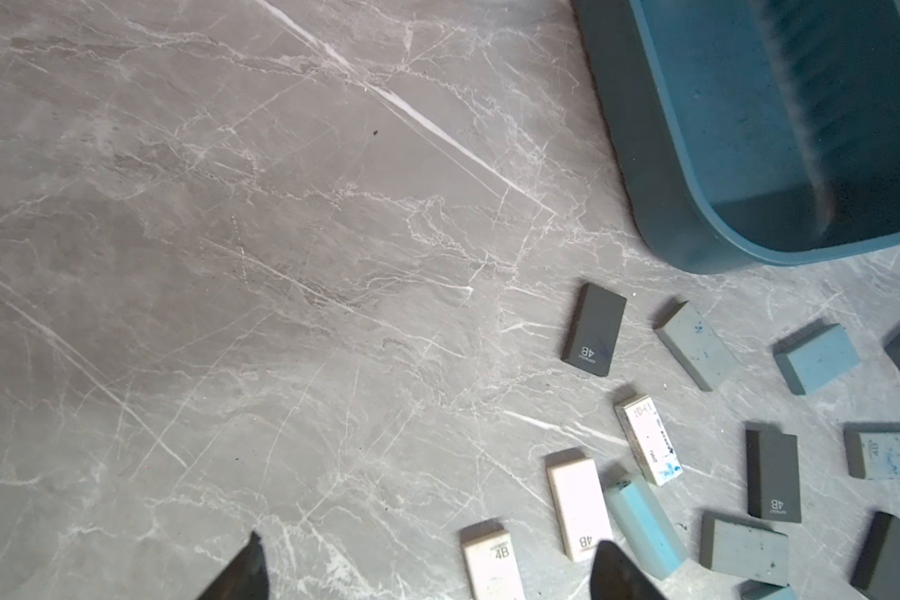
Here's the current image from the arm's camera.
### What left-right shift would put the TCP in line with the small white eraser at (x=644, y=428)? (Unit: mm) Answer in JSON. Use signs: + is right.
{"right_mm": 114}

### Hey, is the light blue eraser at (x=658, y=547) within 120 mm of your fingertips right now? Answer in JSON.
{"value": false}

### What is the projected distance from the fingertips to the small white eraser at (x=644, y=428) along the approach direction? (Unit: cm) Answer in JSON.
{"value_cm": 13.3}

